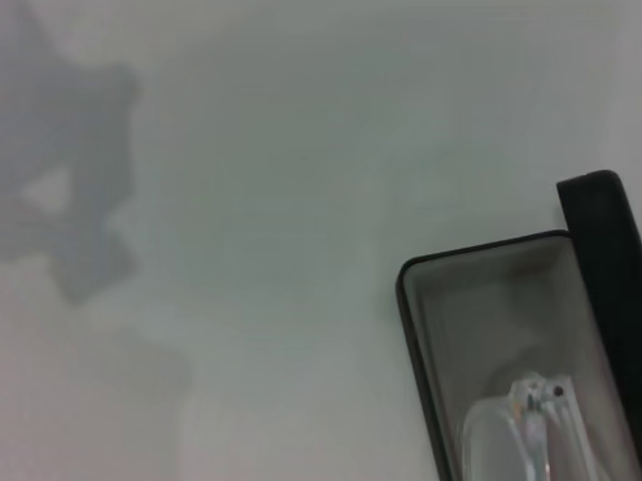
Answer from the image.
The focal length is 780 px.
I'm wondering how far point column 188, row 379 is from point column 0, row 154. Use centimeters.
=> 10.7cm.
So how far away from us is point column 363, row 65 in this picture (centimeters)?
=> 30.6cm.
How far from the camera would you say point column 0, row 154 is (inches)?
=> 11.4in.
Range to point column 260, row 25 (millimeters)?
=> 310mm.
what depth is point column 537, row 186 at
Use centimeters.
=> 29.1cm.
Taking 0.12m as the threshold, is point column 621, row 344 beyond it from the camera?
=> Yes.
